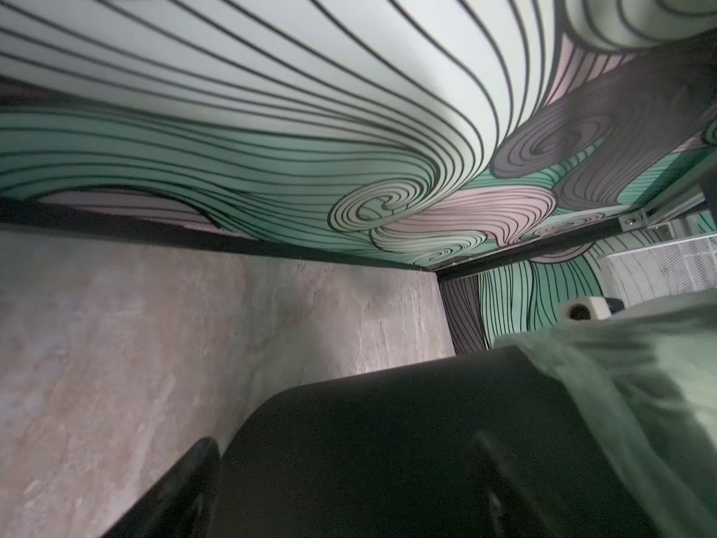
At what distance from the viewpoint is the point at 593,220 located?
22.68 inches

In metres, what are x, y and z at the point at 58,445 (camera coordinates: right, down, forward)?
(-0.127, 0.070, 0.120)

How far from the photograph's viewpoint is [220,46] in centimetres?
11.0

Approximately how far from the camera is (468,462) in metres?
0.10

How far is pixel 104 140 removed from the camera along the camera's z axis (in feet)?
0.42

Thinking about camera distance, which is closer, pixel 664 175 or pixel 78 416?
pixel 78 416

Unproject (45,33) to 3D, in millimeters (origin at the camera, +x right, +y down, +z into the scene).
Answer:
(-97, -68, 89)

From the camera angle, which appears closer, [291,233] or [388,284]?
[291,233]

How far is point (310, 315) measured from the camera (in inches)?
11.04

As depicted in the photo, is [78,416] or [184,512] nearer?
[184,512]

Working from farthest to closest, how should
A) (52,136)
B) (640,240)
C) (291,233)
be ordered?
(640,240)
(291,233)
(52,136)

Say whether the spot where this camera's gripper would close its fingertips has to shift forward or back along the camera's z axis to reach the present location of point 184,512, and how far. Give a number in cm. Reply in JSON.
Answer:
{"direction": "back", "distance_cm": 2.5}

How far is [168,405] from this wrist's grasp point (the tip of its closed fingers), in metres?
0.12

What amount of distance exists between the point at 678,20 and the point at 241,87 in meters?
0.21

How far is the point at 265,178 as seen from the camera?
0.627ft

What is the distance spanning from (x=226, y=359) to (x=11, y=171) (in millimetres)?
136

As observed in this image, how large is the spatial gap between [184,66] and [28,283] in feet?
0.37

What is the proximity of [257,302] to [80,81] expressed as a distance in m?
0.15

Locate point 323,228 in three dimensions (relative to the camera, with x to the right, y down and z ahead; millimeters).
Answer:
(-35, -36, 290)

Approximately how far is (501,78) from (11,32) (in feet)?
0.66

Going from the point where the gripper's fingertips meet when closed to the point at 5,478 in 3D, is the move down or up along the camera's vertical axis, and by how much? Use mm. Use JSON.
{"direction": "down", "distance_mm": 22}

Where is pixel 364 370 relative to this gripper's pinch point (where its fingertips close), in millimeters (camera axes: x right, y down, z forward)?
(11, 54, 244)

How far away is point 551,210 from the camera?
17.79 inches

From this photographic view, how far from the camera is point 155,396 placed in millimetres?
155

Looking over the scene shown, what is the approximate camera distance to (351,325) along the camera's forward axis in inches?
13.16

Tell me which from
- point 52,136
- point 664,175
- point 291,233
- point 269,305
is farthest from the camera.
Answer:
point 664,175

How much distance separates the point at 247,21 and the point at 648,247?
2.099ft
